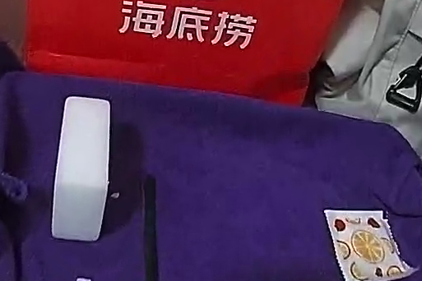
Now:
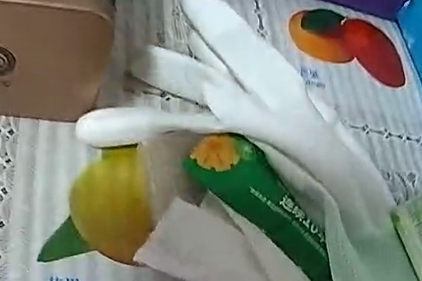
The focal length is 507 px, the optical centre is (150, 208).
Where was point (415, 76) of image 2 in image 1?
out of view
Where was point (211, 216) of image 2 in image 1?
out of view
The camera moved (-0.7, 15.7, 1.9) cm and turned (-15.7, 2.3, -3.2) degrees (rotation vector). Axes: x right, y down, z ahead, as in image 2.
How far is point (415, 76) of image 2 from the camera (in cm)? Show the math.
Same point in image 1: out of view, so can't triangulate
Depth by eye ~ 28.0 cm
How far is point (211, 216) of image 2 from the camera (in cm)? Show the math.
Same point in image 1: out of view, so can't triangulate
Depth by eye ~ 18.0 cm
